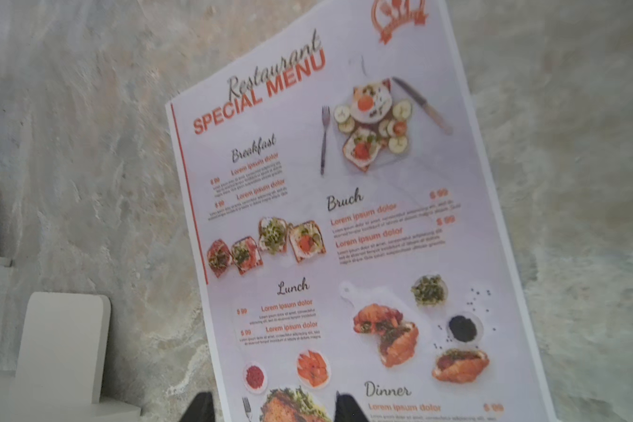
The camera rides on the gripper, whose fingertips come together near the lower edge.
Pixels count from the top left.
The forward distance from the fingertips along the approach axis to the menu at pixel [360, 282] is 10.6 centimetres.
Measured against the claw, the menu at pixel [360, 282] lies right.
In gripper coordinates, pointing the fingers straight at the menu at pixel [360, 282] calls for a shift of 4.9 centimetres right and 3.2 centimetres down.
